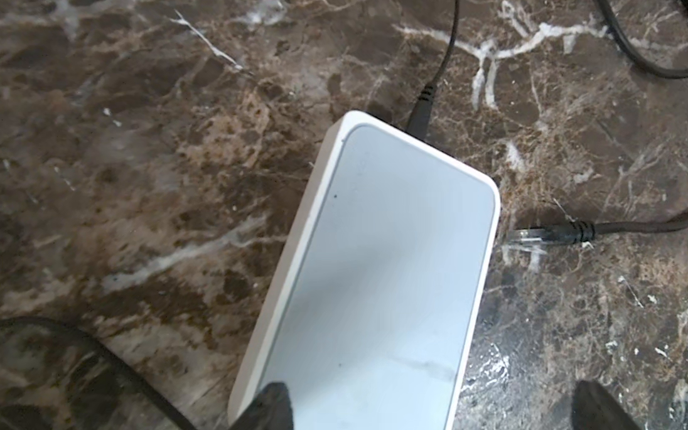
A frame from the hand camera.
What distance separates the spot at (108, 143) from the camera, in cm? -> 14.3 cm
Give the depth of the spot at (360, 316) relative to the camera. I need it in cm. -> 13.9 cm
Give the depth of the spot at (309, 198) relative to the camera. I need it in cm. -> 14.0 cm
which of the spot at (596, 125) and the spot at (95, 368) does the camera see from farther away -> the spot at (596, 125)
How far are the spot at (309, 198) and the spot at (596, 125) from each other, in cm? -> 16.6 cm
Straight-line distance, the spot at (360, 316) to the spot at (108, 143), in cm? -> 9.1 cm
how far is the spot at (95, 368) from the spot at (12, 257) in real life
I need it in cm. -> 3.6 cm
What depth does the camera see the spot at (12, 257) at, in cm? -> 13.6 cm
